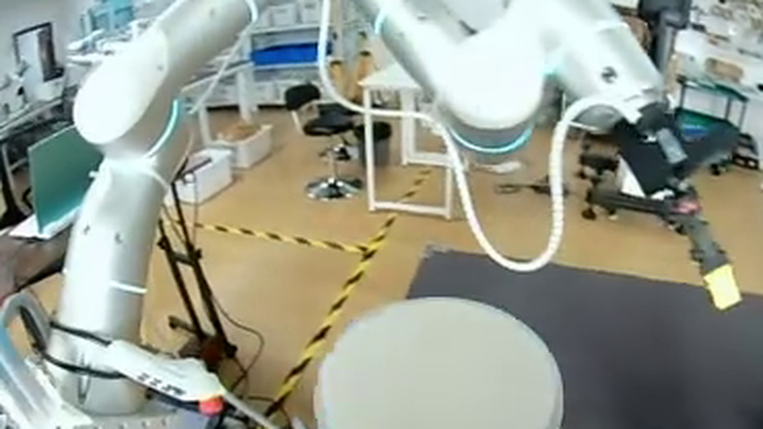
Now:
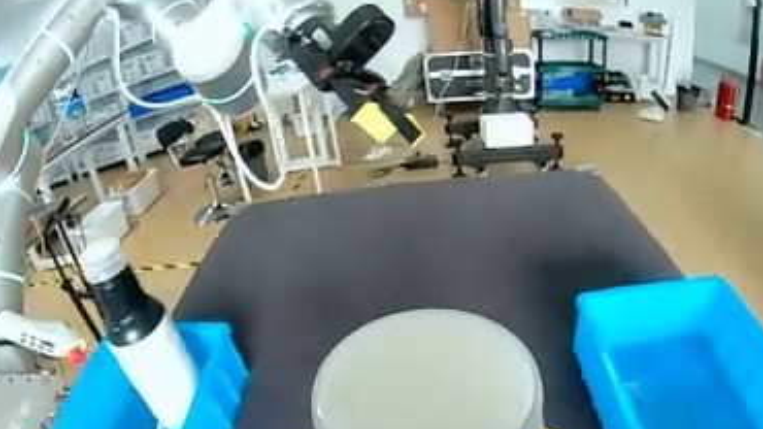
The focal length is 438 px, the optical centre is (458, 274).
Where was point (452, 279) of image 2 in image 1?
[694, 427]
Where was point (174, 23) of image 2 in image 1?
[417, 18]
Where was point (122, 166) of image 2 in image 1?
[234, 111]
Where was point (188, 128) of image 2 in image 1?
[316, 94]
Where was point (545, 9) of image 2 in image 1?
[690, 54]
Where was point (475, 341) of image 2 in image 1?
moved
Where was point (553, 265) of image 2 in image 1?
out of view
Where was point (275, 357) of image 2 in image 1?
out of view
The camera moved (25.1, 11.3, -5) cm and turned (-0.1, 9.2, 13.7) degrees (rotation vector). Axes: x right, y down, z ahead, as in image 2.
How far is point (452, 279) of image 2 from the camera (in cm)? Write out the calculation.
In image 1: (694, 427)
Lens distortion: too large to triangulate
Depth ≈ 54.0 cm
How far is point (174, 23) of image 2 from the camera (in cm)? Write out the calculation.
In image 1: (417, 18)
Lens distortion: too large to triangulate
Depth ≈ 48.8 cm
